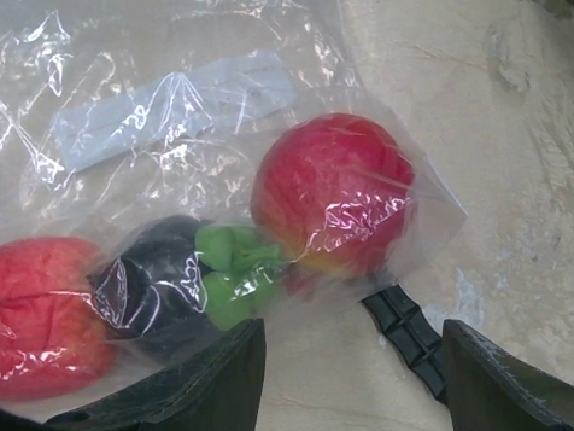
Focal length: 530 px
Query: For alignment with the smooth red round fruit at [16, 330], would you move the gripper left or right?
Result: left
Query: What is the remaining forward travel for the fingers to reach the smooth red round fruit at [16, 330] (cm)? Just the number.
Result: 2.3
